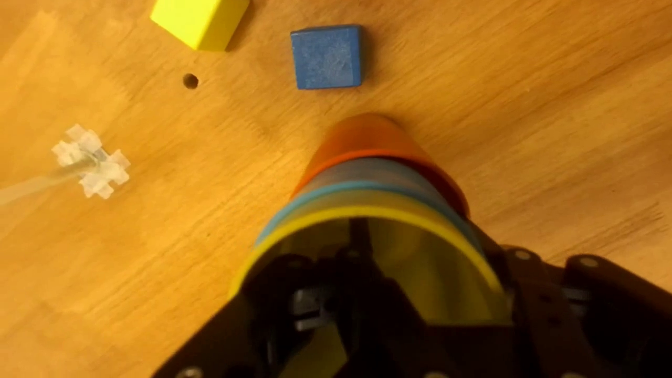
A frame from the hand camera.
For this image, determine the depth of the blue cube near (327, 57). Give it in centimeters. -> 19.3
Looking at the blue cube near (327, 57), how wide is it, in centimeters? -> 3.5
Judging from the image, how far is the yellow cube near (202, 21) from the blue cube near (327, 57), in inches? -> 2.6
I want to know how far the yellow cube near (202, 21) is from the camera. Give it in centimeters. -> 19.4
